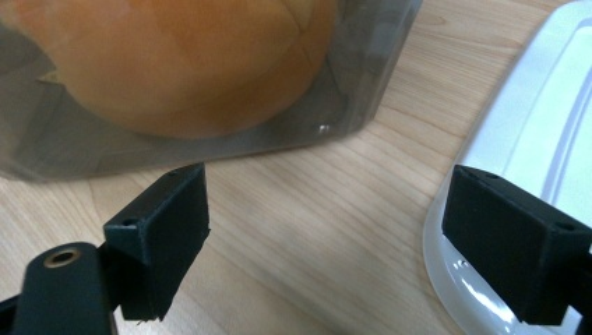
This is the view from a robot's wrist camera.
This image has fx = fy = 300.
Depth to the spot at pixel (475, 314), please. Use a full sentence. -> Relative to the camera, the spot at pixel (475, 314) sits at a depth of 10.4 centimetres.
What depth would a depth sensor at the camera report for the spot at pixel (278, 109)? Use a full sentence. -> The depth of the spot at pixel (278, 109) is 13.3 centimetres.
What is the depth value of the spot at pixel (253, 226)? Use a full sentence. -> Measured from the camera, the spot at pixel (253, 226) is 13.4 centimetres away.
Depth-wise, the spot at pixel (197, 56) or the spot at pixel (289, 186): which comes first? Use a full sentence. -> Looking at the spot at pixel (197, 56) and the spot at pixel (289, 186), what sits nearer the lens is the spot at pixel (197, 56).
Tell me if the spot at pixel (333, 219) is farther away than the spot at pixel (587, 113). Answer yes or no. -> no
